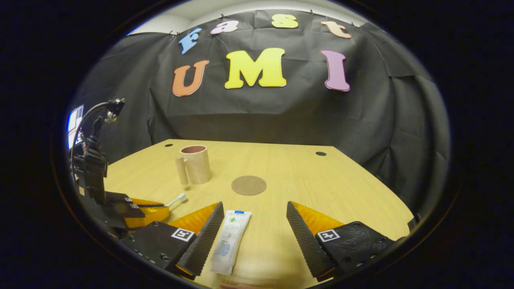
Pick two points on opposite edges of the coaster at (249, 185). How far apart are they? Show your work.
Actual size ≈ 9.5 cm
Edges: (231, 185), (266, 185)
Apparent size = 266 - 231 = 35 px
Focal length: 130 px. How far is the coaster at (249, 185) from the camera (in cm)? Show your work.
Distance = focal length × actual size / apparent size = 130 × 9.5 / 35 = 35.3 cm
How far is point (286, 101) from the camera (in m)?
0.626
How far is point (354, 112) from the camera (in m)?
0.533
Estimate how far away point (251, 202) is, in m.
0.266
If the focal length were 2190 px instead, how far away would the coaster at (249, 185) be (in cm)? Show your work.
Distance = focal length × actual size / apparent size = 2190 × 9.5 / 35 = 594.4 cm
